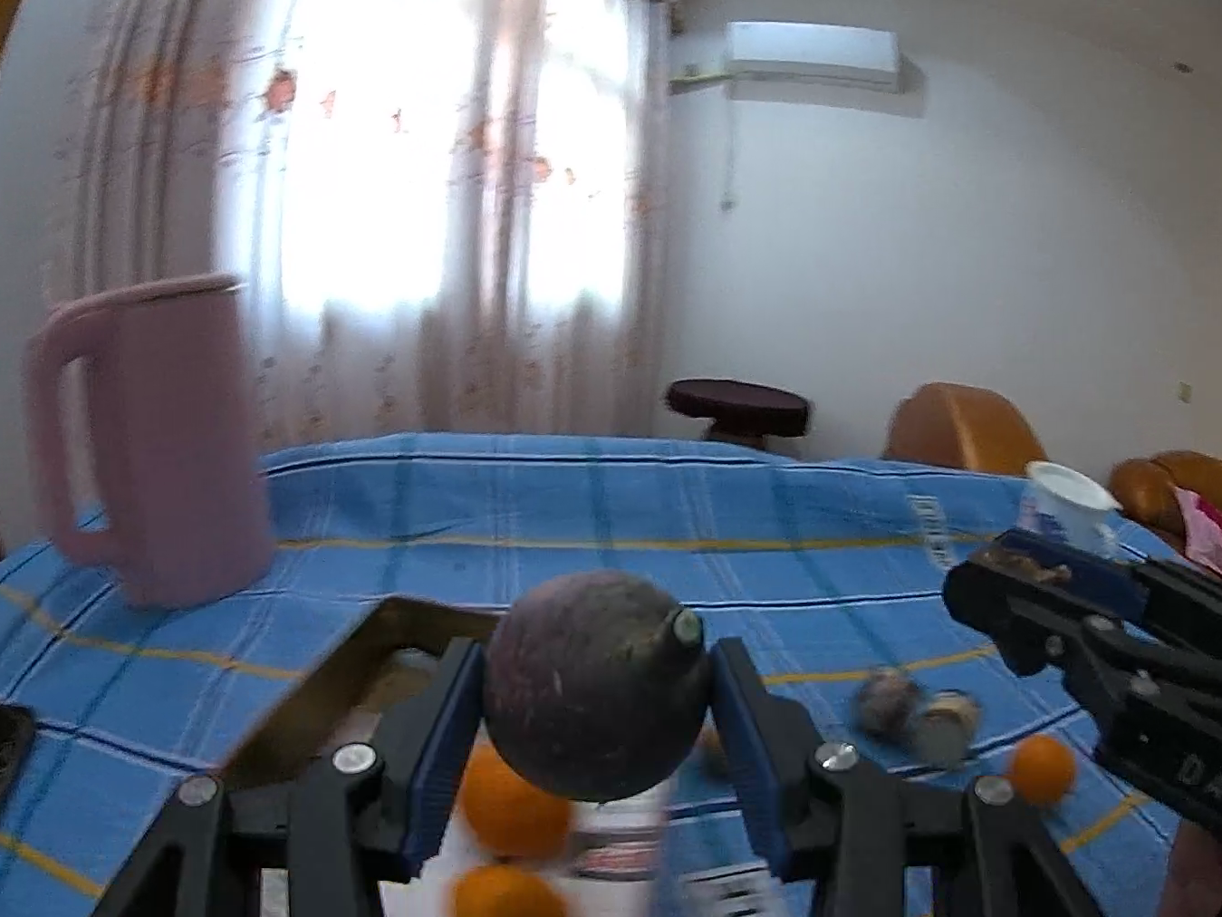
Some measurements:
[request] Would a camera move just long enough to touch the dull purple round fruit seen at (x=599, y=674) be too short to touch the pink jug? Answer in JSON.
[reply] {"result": "yes"}
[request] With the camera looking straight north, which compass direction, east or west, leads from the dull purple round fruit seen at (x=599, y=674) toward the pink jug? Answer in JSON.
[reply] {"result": "west"}
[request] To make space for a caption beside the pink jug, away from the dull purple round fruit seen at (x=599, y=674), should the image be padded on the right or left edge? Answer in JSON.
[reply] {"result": "left"}
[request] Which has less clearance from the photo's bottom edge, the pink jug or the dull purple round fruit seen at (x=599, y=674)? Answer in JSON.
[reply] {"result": "the dull purple round fruit"}
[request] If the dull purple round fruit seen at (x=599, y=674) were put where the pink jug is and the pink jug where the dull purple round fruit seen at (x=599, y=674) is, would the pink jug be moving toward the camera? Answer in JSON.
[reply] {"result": "yes"}
